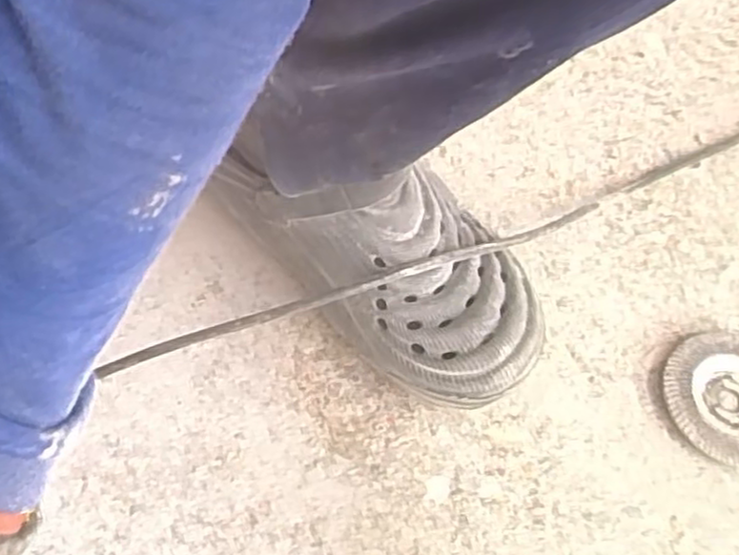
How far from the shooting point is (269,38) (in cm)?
24.0

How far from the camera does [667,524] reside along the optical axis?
0.472 m

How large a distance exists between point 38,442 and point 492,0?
0.234 meters

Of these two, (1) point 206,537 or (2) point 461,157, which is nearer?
(1) point 206,537

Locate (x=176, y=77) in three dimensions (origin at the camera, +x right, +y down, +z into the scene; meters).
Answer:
(-0.060, -0.061, 0.229)

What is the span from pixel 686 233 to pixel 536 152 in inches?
5.20

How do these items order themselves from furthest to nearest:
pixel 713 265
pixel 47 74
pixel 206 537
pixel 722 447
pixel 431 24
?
pixel 713 265 > pixel 722 447 > pixel 206 537 > pixel 431 24 > pixel 47 74

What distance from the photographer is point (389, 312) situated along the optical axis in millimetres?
464

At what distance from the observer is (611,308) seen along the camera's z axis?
21.96 inches

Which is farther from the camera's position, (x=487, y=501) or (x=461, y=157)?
(x=461, y=157)

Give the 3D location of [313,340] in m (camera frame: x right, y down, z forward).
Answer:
(-0.040, 0.044, 0.515)

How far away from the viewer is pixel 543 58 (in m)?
0.299

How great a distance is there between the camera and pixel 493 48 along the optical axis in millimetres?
303

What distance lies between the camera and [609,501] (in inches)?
18.60

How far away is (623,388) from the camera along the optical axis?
523 mm

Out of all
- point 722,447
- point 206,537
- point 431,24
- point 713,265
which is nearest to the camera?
point 431,24

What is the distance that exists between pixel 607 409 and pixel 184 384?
28.5cm

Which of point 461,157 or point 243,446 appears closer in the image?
point 243,446

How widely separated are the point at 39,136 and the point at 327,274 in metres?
0.266

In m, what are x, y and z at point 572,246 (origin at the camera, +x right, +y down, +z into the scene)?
(0.152, -0.022, 0.578)

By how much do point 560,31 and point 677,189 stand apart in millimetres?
389

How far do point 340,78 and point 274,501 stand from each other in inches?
10.04

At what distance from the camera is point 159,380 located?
48.3 centimetres
